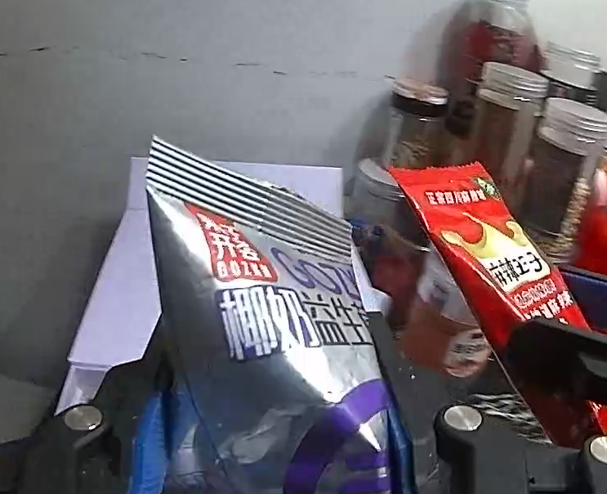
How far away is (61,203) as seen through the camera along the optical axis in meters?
0.582

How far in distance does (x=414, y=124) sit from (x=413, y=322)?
200mm

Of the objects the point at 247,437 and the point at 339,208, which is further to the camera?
the point at 339,208

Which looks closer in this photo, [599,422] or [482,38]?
[599,422]

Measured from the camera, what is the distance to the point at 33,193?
22.60 inches

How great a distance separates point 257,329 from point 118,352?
0.872 feet

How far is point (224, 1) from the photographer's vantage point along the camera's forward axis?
463mm

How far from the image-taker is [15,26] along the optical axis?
18.21 inches

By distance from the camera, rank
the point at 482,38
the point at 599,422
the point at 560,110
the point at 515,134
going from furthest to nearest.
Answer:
the point at 482,38 > the point at 515,134 > the point at 560,110 > the point at 599,422

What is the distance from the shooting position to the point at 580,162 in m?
0.350

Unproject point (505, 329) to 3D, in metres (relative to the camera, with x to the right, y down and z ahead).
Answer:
(0.059, 0.025, 0.138)

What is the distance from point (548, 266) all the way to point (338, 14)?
0.394 m

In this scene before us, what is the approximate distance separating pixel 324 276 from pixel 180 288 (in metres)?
0.032

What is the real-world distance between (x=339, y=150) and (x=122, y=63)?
0.259 m

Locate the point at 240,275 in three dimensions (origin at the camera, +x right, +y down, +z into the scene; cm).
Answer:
(-1.1, 0.5, 8.7)

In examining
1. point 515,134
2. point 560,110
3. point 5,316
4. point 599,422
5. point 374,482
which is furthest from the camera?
point 5,316

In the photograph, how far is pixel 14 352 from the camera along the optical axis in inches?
28.48

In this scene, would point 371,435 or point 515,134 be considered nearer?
point 371,435

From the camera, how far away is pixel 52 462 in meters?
0.066

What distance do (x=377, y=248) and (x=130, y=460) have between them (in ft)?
1.389

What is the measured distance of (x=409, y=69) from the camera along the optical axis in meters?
0.501

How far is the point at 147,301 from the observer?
0.367 m

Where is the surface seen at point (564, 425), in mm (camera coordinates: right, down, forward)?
(77, 54, 128)
